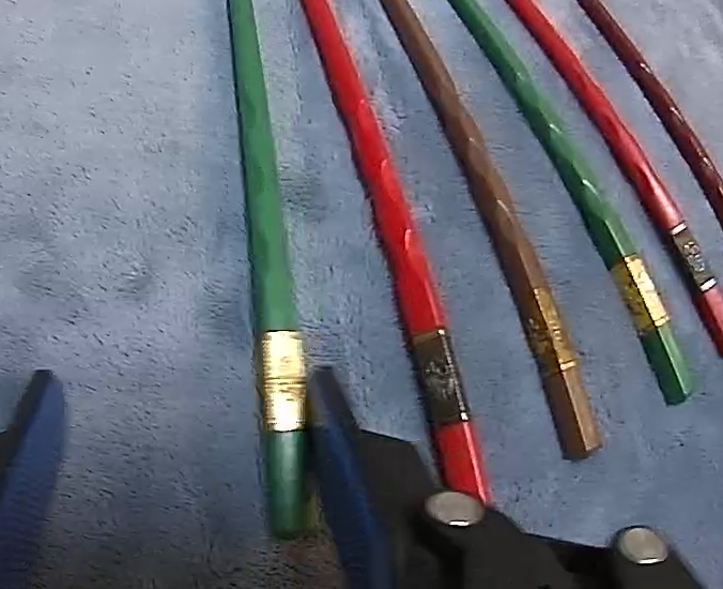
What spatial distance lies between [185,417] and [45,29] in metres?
0.106

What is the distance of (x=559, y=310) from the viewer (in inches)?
6.19

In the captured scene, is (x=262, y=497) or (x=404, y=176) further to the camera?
(x=404, y=176)

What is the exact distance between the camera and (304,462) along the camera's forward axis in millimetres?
124

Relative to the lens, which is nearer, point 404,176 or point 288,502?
point 288,502

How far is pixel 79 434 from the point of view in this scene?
0.114 meters

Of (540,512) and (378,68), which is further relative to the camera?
(378,68)

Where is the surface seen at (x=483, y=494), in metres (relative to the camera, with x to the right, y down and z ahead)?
(0.027, 0.041, 0.132)

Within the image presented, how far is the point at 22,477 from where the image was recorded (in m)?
0.082

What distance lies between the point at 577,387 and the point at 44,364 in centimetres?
11.5

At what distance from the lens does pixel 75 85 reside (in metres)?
0.141

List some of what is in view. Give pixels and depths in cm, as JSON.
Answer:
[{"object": "outer green chopstick", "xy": [243, 73], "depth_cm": 15.5}]

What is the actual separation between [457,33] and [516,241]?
7.0cm

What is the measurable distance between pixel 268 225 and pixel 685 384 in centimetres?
11.5

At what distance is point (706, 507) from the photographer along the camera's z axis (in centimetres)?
15.0

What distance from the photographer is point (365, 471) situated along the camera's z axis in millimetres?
94

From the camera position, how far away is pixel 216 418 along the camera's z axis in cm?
12.4

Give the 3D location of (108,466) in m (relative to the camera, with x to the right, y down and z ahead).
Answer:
(-0.045, 0.033, 0.114)
